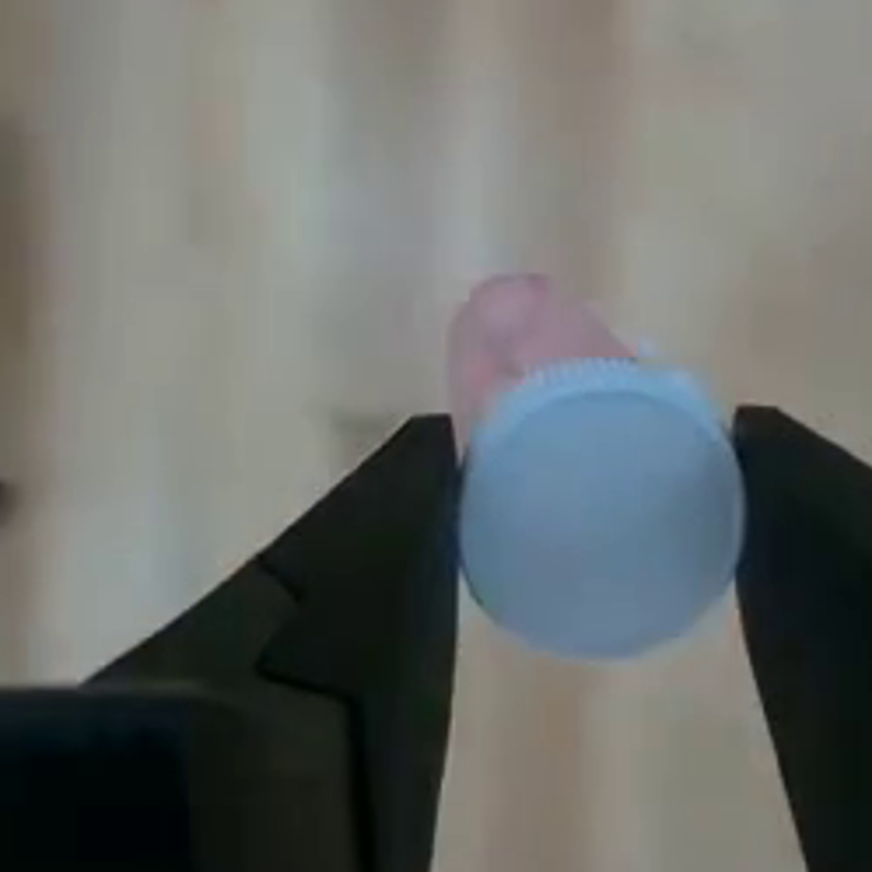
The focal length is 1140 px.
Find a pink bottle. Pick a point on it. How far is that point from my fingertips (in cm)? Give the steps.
Where the fingertips would meet: at (585, 469), depth ≈ 11.0 cm
Pink bottle: at (576, 488), depth ≈ 9.8 cm
Ahead = object depth − fingertip depth = 9.8 − 11.0 = -1.2 cm
Right of the fingertips ≈ -0.2 cm
Down from the fingertips ≈ 0.0 cm
Total distance = √(ahead² + right² + down²) = √((-1.2)² + (-0.2)² + 0.0²) = 1.2 cm
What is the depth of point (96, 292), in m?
0.344
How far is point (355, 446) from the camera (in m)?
0.330
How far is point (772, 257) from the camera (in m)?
0.302
